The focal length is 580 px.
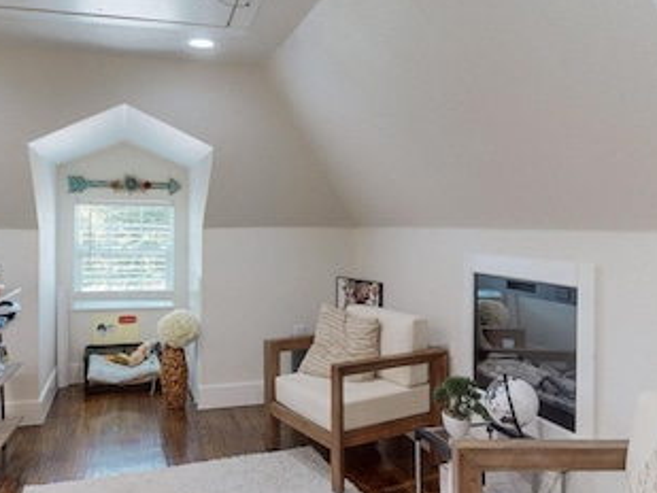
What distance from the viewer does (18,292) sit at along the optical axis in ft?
12.3

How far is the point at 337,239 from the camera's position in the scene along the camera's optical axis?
4599mm

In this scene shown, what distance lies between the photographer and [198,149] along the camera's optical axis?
4029 mm

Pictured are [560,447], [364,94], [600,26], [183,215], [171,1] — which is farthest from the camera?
[183,215]

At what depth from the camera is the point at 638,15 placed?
1.42 meters

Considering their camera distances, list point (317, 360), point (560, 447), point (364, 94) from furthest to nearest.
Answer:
point (317, 360) > point (364, 94) > point (560, 447)

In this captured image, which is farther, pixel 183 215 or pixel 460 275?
pixel 183 215

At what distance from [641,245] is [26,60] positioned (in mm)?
3073

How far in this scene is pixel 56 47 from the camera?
290 centimetres

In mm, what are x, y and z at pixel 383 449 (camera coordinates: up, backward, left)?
(-1219, -3556, -327)

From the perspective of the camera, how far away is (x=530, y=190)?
7.75ft

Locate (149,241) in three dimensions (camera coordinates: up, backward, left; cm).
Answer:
(6, -509, 160)

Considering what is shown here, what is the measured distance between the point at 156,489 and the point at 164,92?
2.18 m

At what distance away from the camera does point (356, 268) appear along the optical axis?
15.0 feet

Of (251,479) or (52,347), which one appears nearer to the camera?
(251,479)

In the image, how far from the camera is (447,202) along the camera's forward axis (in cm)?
301

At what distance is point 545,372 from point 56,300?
371 centimetres

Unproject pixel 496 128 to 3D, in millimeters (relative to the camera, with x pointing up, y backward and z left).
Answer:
(453, -2199, -634)

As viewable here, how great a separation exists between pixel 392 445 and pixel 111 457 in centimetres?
167

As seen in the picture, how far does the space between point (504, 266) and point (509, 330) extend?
32cm

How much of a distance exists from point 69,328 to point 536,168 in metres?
4.08

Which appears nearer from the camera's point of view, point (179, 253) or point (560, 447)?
point (560, 447)

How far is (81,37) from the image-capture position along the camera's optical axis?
108 inches
